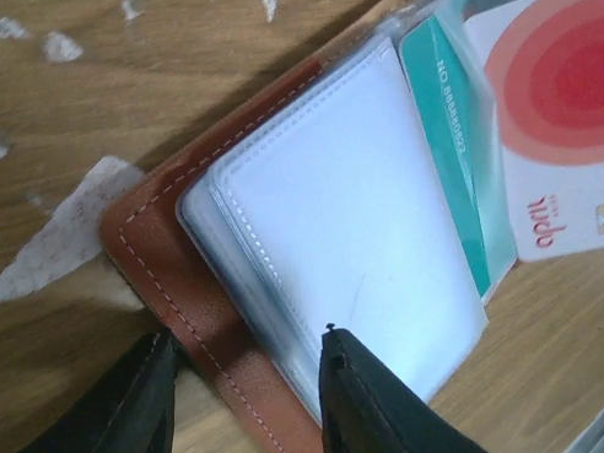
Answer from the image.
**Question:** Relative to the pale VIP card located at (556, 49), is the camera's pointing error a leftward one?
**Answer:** yes

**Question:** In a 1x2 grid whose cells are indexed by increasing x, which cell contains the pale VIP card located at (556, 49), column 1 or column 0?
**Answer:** column 1

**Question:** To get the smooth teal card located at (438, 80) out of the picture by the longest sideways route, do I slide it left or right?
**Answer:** left

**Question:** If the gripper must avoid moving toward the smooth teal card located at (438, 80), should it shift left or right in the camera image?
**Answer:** left

